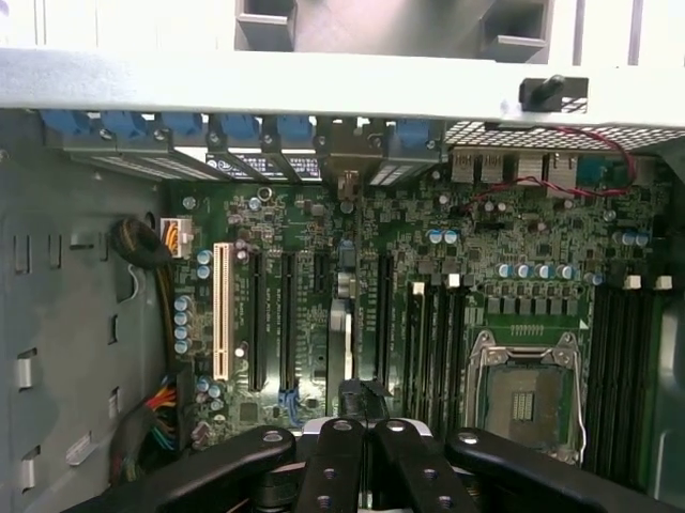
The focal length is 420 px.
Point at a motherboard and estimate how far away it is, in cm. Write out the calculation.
Location: (443, 288)
Opposite edges: (176, 300), (657, 315)
Size in pixels = √((657 - 176)² + (315 - 300)²) = 481 px
True size ≈ 31.4 cm
Distance from the camera = focal length · true size / size in pixels = 420 · 31.4 / 481 = 27.4 cm
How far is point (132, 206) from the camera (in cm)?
22.9
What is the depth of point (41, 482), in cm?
16.2
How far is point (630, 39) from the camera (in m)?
0.283
